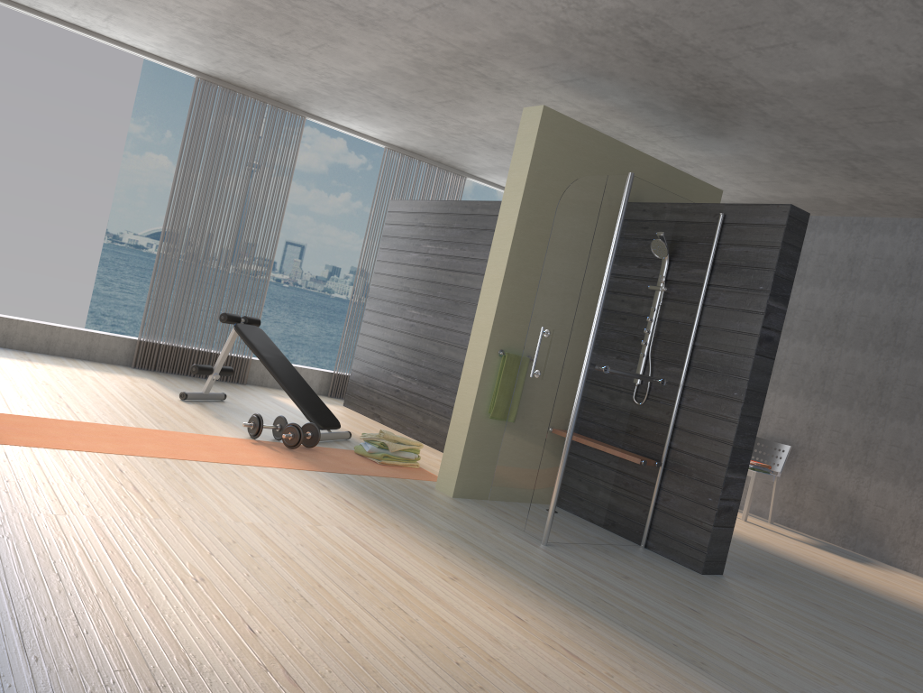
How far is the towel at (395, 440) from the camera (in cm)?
575.5
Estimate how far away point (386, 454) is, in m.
5.699
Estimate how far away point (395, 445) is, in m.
5.740
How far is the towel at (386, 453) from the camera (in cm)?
576.2
